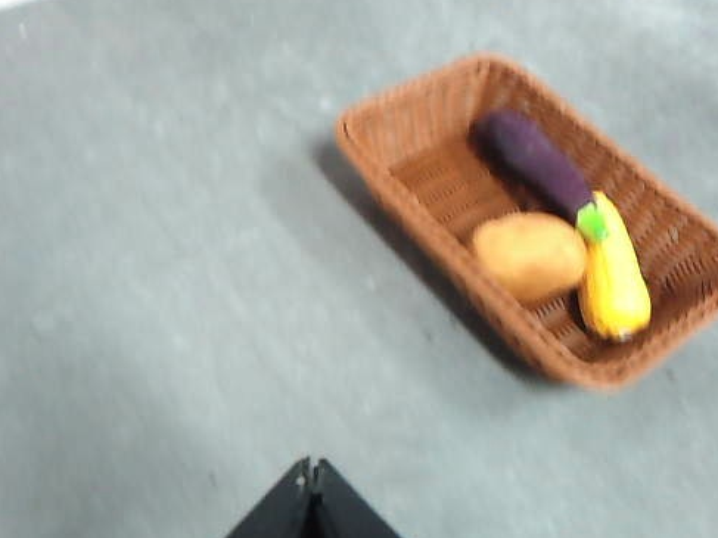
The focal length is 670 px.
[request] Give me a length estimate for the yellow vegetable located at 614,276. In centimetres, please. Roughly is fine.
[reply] 10cm.
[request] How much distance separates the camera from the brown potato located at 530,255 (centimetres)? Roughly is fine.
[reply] 48cm.
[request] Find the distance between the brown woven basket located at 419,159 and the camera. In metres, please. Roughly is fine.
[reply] 0.60m.
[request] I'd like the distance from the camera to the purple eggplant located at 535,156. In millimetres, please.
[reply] 546mm.
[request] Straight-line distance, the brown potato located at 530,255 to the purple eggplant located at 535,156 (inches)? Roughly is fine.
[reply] 4in.
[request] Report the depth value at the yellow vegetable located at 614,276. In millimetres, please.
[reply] 488mm.
